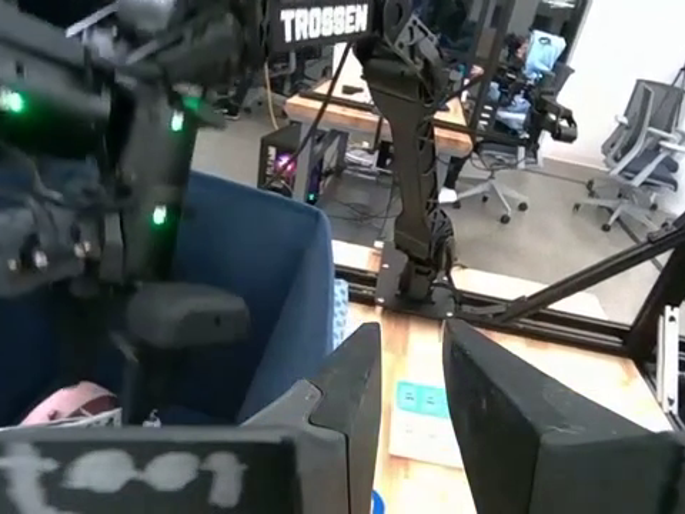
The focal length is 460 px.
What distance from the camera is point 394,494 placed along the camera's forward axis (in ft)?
1.493

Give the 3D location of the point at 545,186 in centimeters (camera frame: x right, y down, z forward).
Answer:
(205.2, -71.2, 452.4)

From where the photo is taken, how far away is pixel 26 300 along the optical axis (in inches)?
16.67

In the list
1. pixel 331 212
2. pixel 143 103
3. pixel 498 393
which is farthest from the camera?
pixel 331 212

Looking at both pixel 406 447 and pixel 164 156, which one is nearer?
pixel 164 156

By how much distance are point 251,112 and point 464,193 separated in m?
2.380

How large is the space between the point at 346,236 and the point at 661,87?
3.636m

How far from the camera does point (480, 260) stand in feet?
9.408

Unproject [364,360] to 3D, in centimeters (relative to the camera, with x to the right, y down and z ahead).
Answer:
(0.4, 1.8, 8.2)

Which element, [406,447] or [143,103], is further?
[406,447]

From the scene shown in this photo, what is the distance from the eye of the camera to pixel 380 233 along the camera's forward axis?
2686mm

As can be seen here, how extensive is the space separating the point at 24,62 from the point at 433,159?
41.0 cm

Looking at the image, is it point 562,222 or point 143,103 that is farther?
point 562,222

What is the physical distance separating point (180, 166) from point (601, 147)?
208.16 inches

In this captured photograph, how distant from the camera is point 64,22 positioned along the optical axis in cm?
28.2

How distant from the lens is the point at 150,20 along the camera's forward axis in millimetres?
268

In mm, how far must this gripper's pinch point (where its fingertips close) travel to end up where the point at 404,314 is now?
627

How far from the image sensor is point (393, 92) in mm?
477

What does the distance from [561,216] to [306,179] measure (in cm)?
263.9

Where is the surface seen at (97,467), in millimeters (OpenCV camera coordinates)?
(-19, 16, 36)

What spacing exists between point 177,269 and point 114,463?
1.372 ft

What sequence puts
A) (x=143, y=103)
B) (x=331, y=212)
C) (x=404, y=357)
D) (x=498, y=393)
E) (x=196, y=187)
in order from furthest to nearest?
(x=331, y=212) > (x=404, y=357) > (x=196, y=187) > (x=143, y=103) > (x=498, y=393)

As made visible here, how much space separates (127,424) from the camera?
11.55 inches

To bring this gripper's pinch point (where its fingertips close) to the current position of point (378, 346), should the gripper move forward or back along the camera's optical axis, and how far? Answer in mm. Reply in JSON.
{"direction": "back", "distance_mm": 19}

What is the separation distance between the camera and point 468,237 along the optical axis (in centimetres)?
314.5

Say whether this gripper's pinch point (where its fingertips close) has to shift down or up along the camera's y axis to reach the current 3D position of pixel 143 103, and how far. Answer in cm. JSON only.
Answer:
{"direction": "up", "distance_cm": 10.8}

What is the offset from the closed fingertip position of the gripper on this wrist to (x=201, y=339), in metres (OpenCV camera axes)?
(-0.095, 0.025, 0.154)
